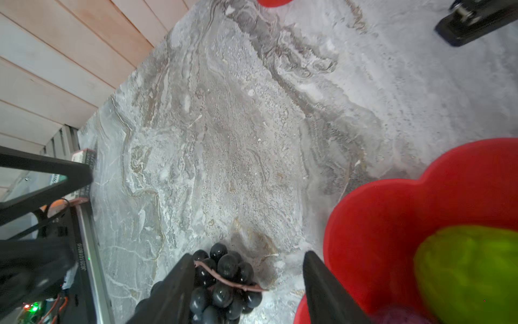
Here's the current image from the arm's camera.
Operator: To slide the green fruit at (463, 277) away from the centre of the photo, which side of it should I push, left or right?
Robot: left
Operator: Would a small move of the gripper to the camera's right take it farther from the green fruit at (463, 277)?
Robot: no
